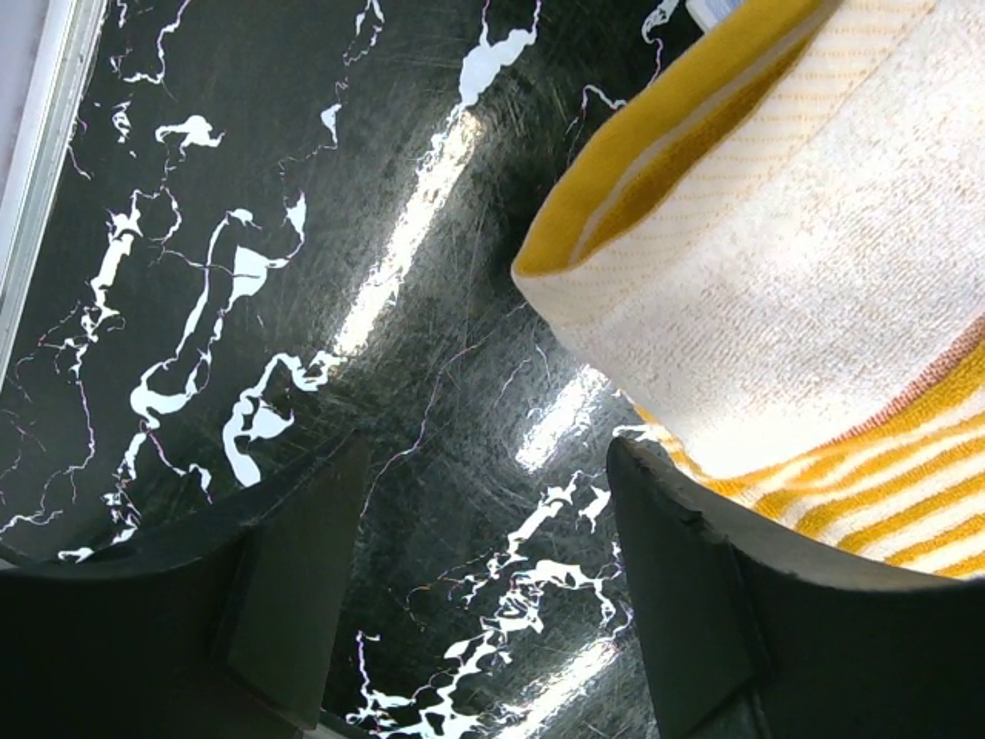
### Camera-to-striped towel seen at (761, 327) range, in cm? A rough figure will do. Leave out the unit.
15

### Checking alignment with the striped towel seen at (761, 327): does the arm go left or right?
right

